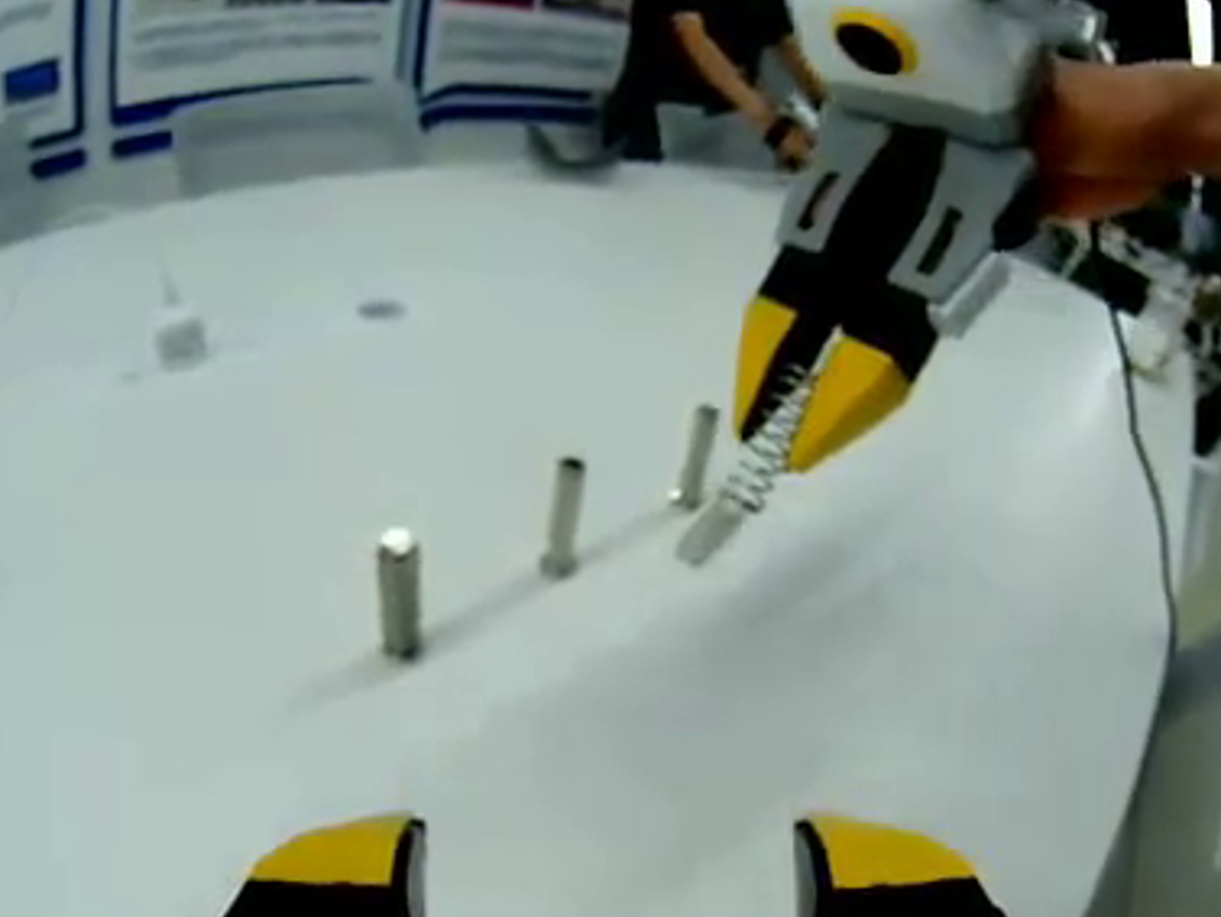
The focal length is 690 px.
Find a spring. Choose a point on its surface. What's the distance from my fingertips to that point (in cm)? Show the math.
Where the fingertips would meet: at (617, 824), depth ~ 11.6 cm
Spring: at (762, 455), depth ~ 21.9 cm
Forward = object depth - fingertip depth = 21.9 - 11.6 = 10.3 cm
Right of the fingertips ~ 5.0 cm
Down from the fingertips ~ -7.4 cm
Distance = sqrt(forward**2 + right**2 + down**2) = sqrt(10.3**2 + 5.0**2 + (-7.4)**2) = 13.6 cm
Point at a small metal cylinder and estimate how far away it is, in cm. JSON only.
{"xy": [396, 549], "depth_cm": 22.7}
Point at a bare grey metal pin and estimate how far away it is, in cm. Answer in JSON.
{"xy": [704, 422], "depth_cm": 33.8}
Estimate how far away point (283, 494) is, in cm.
32.8
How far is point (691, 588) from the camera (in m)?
0.32
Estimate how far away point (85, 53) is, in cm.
116.3
